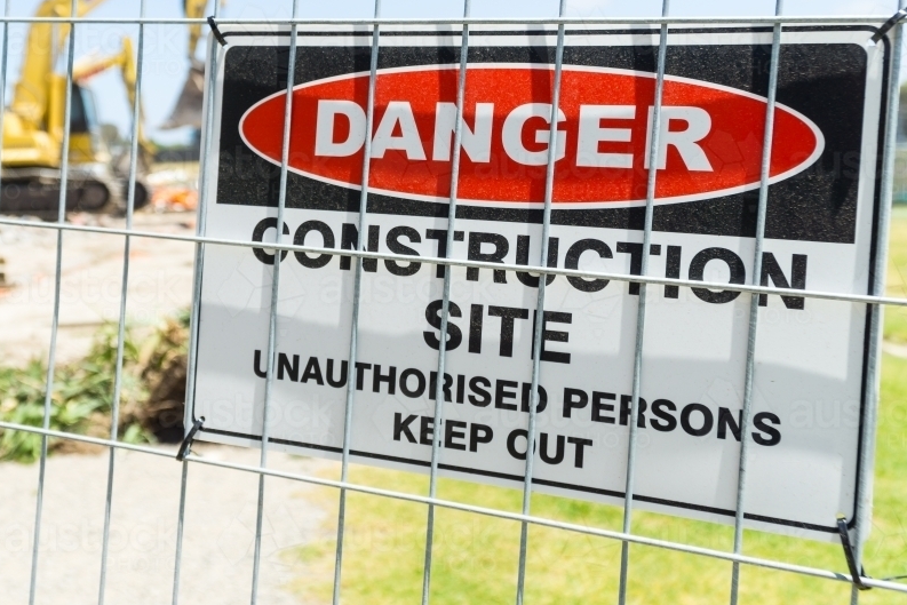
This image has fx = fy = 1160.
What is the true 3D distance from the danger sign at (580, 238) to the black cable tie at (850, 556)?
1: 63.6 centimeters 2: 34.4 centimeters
2
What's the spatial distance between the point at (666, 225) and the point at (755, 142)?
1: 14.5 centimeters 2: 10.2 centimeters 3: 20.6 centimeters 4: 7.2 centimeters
2
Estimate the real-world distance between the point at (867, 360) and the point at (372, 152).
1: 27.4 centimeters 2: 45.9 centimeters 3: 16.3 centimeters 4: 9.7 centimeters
2
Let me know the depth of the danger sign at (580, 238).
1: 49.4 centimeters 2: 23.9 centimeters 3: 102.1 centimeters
3
